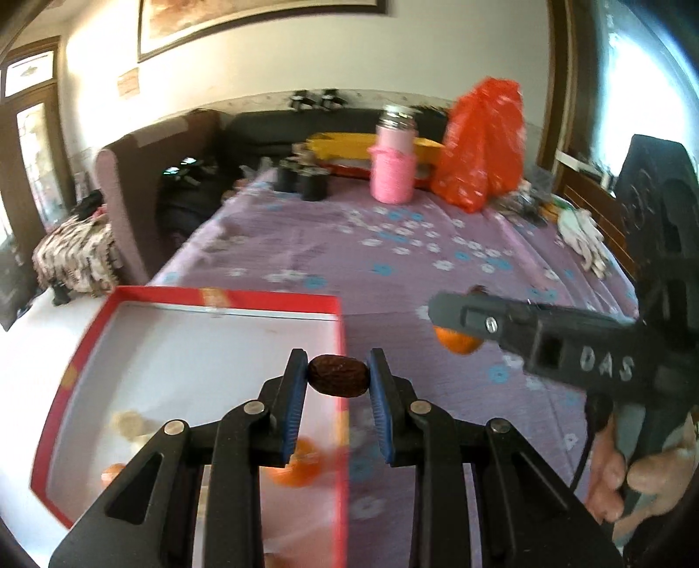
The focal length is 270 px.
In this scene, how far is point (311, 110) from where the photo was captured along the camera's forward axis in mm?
1385

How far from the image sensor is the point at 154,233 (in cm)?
117.9

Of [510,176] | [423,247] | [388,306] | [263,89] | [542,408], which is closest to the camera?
[542,408]

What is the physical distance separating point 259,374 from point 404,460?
16.7 cm

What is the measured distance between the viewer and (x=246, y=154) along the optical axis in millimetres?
1470

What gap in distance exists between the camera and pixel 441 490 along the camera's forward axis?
1.78 inches

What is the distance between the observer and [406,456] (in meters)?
0.065

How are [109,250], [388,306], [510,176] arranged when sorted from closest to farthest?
[388,306] → [510,176] → [109,250]

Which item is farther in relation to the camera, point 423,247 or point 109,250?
point 109,250

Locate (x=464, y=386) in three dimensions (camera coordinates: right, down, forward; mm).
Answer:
(113, 89, 207)

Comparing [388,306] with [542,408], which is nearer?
[542,408]

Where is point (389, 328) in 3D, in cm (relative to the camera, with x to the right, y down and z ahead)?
(5.2, 4.1, 26.1)

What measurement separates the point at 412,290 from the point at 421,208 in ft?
0.763

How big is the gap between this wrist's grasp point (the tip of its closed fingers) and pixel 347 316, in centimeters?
14.2

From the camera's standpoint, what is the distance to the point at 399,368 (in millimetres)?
226

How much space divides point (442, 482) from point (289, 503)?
0.135 metres

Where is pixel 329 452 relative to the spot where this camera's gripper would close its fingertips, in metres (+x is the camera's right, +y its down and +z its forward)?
(-0.004, 0.081, 0.031)

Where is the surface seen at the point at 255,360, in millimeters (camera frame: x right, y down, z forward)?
(-69, 64, 219)

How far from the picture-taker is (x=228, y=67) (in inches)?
51.11

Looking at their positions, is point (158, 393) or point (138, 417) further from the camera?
point (158, 393)

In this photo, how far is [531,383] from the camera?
201mm

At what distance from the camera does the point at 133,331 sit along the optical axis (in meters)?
0.224

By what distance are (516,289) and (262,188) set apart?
1.647 ft

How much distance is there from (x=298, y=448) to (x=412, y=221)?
39.0 cm

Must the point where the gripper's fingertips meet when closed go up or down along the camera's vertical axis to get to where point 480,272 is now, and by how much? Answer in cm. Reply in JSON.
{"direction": "up", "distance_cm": 5.3}

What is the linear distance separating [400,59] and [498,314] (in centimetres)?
185.7

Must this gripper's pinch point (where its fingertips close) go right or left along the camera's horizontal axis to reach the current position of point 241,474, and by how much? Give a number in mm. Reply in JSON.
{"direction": "left", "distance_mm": 23}
